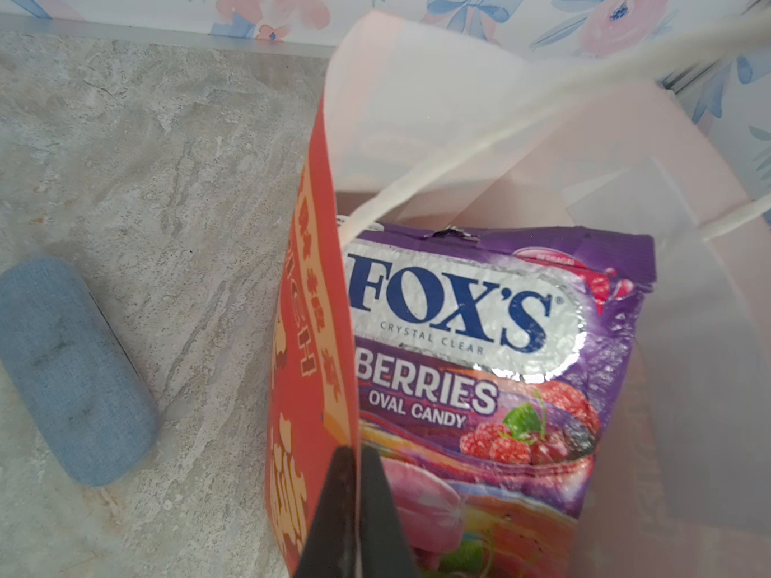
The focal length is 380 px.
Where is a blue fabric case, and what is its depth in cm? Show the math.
Location: (84, 392)
Edges: (10, 269), (129, 470)
Apparent size = √((129 − 10)² + (470 − 269)²) = 234 px
Actual size ≈ 15.7 cm
Distance = focal length × actual size / apparent size = 380 × 15.7 / 234 = 25.5 cm
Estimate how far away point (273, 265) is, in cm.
35.5
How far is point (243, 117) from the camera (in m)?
0.41
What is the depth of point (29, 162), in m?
0.33
